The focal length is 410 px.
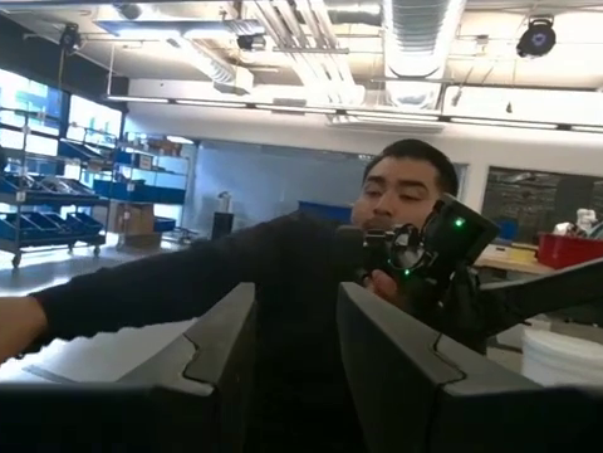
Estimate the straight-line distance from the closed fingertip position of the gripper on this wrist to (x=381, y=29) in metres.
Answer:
3.97

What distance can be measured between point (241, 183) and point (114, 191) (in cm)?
161.3

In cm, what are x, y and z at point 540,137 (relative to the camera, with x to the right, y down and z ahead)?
(268.1, -99.9, 482.9)

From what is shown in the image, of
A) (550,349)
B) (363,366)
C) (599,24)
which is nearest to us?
(363,366)

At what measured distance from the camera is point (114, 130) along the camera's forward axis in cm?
507.9

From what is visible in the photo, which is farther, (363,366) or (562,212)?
(562,212)

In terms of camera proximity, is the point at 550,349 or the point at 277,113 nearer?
the point at 550,349

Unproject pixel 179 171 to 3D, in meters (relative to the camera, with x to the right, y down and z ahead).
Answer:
(-1.630, -0.724, 5.276)

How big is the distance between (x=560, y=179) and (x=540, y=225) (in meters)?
0.56

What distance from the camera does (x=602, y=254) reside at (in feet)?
7.58

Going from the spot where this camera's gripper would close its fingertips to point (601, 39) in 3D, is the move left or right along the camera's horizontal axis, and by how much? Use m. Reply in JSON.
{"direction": "right", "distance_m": 2.510}

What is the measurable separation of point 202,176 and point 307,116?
1.56 metres

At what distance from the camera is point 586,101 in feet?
14.83

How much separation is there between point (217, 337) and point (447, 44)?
3897 mm

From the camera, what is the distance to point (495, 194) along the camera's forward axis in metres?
4.94

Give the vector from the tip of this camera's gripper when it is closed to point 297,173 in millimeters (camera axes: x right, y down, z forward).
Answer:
(-72, -700, 5113)

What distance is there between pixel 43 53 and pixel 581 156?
620.9 centimetres

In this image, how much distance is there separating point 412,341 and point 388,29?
11.707 feet

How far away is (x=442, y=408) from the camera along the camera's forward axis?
0.06 meters

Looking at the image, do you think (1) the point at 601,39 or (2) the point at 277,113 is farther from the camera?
(2) the point at 277,113

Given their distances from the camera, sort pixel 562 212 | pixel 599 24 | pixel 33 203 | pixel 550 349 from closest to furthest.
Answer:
pixel 550 349 < pixel 599 24 < pixel 33 203 < pixel 562 212

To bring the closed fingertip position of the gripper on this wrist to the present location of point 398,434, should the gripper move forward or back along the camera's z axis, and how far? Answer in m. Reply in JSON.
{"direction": "back", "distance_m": 0.038}

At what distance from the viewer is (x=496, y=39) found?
3.81 meters

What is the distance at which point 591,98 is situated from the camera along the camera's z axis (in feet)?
14.81

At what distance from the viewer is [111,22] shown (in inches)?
141.97

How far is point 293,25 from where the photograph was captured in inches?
134.14

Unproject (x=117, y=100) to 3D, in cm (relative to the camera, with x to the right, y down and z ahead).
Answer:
(-245.7, -168.4, 522.1)
